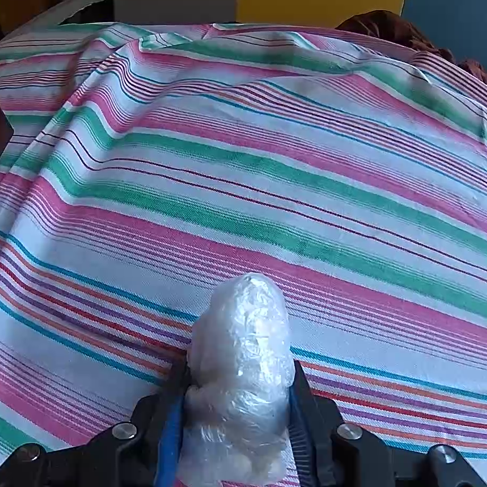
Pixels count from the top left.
Prompt: Would the test x < width / 2 evaluate to true for the cloth @ (459, 276)?
Response: no

Prompt: Which half of the photo would you search to find the part of the cloth @ (459, 276), left or right?
Response: right

